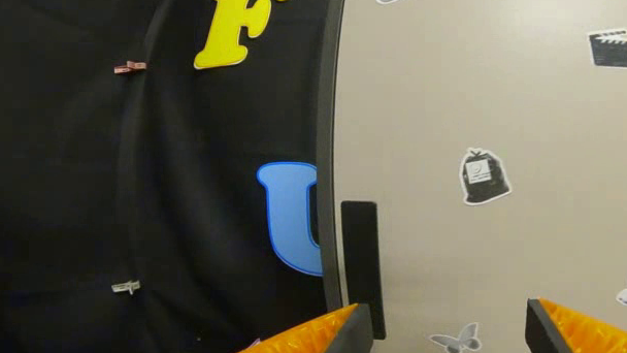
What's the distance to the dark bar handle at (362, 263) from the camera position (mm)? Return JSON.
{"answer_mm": 293}
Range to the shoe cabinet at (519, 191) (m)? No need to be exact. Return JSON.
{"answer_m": 0.23}
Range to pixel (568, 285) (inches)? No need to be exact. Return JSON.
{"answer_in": 8}
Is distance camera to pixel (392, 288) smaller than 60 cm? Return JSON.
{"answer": true}
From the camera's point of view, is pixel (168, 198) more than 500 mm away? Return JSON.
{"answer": true}
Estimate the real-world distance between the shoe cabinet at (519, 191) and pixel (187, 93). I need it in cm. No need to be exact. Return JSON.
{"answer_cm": 90}
